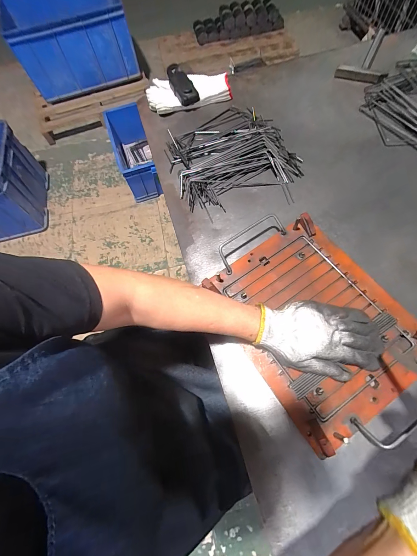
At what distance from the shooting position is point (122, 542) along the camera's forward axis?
0.677 ft

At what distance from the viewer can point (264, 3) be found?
1603mm

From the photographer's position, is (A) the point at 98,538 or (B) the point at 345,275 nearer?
(A) the point at 98,538

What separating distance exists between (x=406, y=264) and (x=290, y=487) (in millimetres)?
399

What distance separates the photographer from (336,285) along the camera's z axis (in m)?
0.419

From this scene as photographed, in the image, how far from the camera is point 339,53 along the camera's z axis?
2.225 feet

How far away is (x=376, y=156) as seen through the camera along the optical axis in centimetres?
53.4

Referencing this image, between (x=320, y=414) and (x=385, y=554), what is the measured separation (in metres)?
0.166

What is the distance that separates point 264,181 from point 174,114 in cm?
32.7

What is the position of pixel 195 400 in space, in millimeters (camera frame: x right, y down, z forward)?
(-25, 253, 519)

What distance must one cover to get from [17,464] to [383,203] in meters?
0.632

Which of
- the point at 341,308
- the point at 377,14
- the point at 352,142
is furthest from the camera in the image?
the point at 377,14

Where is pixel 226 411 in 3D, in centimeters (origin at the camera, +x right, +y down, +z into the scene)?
(3.8, 28.2, 52.8)

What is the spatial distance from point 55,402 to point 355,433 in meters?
0.372

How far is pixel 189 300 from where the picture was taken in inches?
12.46

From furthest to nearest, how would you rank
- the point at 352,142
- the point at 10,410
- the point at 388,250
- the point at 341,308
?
the point at 352,142 → the point at 388,250 → the point at 341,308 → the point at 10,410

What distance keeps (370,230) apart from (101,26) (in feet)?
6.078

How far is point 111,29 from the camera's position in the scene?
1.474 metres

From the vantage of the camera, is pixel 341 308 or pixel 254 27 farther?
pixel 254 27

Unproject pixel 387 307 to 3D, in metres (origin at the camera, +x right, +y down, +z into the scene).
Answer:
(0.288, 0.047, 0.395)

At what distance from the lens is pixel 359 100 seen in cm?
59.8

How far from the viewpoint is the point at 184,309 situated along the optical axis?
0.314m

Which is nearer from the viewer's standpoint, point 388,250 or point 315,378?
point 315,378
